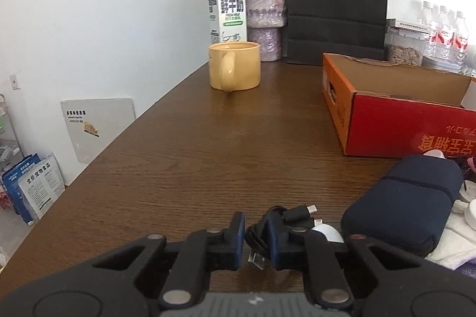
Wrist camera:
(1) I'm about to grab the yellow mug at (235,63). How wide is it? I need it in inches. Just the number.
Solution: 4
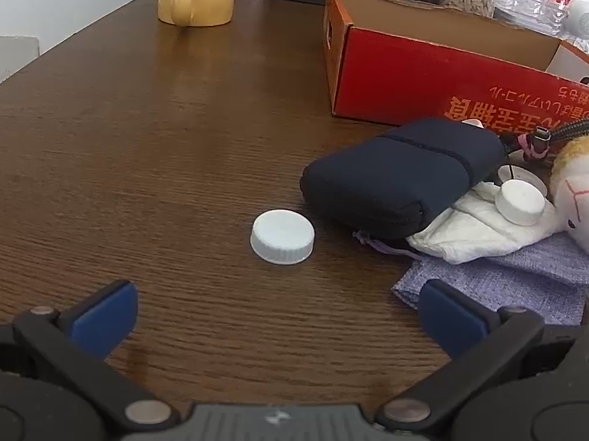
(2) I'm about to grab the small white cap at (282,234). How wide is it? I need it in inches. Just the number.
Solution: 1
